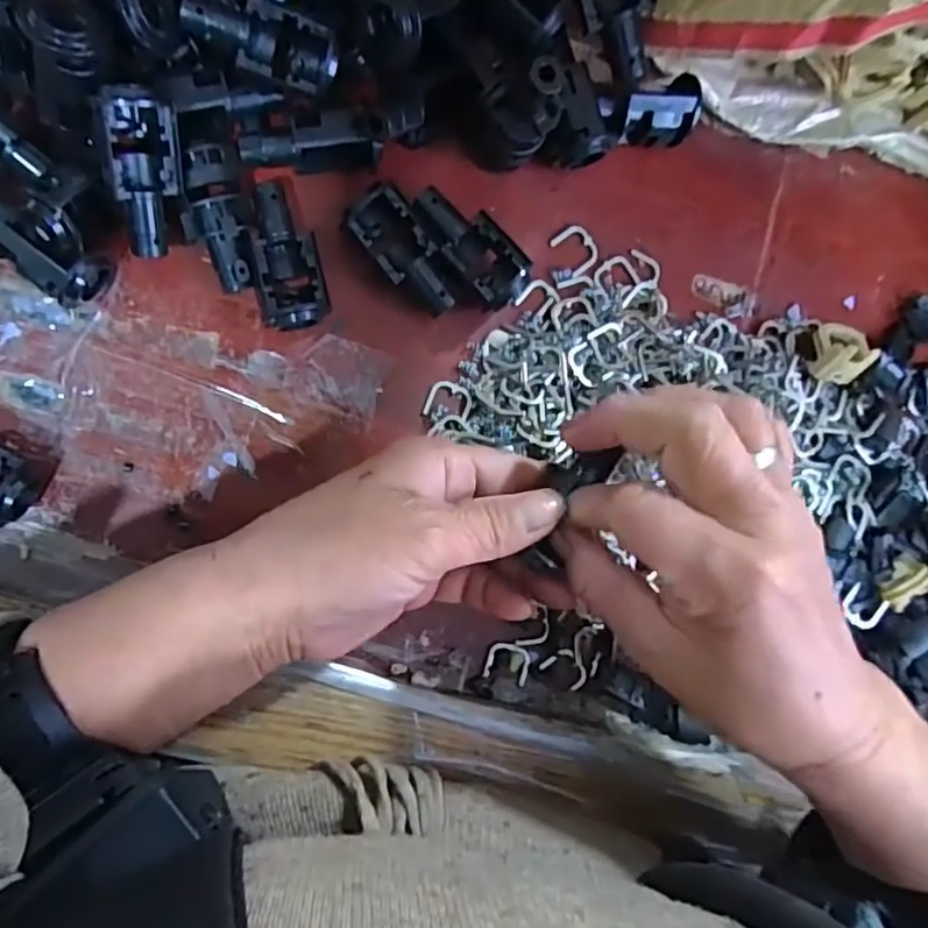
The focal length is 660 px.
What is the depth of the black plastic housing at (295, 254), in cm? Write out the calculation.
Endpoints: (263, 182), (299, 329)
Actual size ≈ 5.9 cm
Size in the image = √((299 − 263)² + (329 − 182)²) = 151 px
Distance from the camera = focal length × actual size ÷ size in the image = 660 × 5.9 ÷ 151 = 25.8 cm
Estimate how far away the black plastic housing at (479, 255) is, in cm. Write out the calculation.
Endpoints: (422, 191), (517, 296)
Actual size ≈ 5.6 cm
Size in the image = √((517 − 422)² + (296 − 191)²) = 142 px
Distance from the camera = focal length × actual size ÷ size in the image = 660 × 5.6 ÷ 142 = 26.0 cm
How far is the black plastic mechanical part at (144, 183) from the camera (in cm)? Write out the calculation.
Endpoints: (133, 86), (155, 259)
Actual size ≈ 5.9 cm
Size in the image = √((155 − 133)² + (259 − 86)²) = 174 px
Distance from the camera = focal length × actual size ÷ size in the image = 660 × 5.9 ÷ 174 = 22.4 cm
